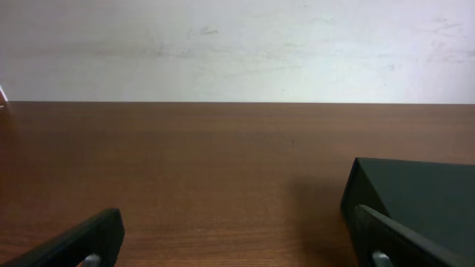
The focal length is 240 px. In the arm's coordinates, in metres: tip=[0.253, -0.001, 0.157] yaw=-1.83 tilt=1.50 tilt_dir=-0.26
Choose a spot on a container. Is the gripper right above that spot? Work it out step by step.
Container: pixel (423, 196)
Going straight down, the gripper lands: below the image
Error right in the image: about 0.182 m
Error up in the image: about 0.103 m
Image right, in the arm's axes = (cos(yaw), sin(yaw)) = (cos(-1.83), sin(-1.83)) = (-0.256, -0.967)
Image up, in the arm's axes = (-sin(yaw), cos(yaw)) = (0.967, -0.256)
Move = error right * image right + error up * image up = 0.182 * (-0.256, -0.967) + 0.103 * (0.967, -0.256) = (0.053, -0.202) m
New position = tip + move = (0.253, -0.001) + (0.053, -0.202) = (0.306, -0.203) m
Distance to move = sqrt(0.053^2 + (-0.202)^2) = 0.209 m
Lined up (within 0.02 m)? 0.209 >= 0.02, so no
